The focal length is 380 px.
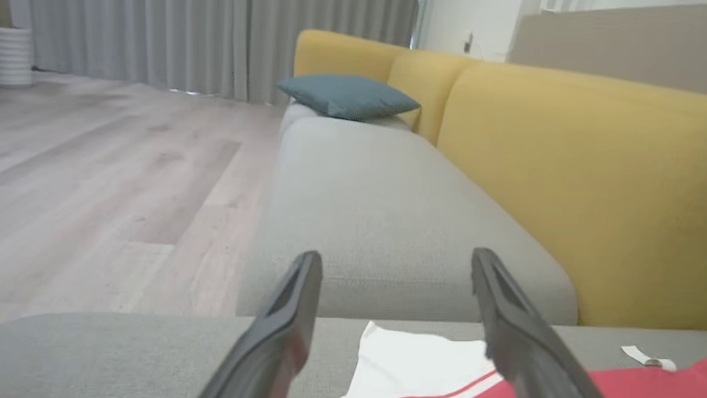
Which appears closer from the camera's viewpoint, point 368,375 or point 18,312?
point 368,375

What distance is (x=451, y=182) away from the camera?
3.165 feet

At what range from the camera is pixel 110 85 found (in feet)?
10.46

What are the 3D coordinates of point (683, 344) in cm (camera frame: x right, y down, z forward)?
(43.3, 19.0, 43.6)

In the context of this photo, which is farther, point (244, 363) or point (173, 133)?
point (173, 133)

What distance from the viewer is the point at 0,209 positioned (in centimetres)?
121.9

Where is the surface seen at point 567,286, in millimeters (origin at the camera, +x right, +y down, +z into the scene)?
(375, 153, 622)

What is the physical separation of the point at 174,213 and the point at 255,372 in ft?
4.63

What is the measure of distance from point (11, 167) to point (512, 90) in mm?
1779

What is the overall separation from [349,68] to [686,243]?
241.9cm

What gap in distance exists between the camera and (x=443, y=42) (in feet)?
8.58

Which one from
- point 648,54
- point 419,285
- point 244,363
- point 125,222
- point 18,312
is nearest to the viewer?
point 244,363

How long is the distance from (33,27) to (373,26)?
8.800ft

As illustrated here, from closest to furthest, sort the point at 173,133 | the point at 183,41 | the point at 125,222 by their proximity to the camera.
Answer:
the point at 125,222, the point at 173,133, the point at 183,41

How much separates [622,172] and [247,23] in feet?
11.03

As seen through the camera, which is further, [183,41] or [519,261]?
[183,41]

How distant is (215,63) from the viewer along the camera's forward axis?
3.42 meters

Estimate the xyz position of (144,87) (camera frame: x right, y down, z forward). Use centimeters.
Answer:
(-171.2, -91.4, 337.3)

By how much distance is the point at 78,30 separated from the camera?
128.66 inches

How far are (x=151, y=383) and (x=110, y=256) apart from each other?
0.92 metres

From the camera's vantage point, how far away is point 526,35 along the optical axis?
1.59 m

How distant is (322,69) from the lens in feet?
8.86

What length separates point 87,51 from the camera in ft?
10.90
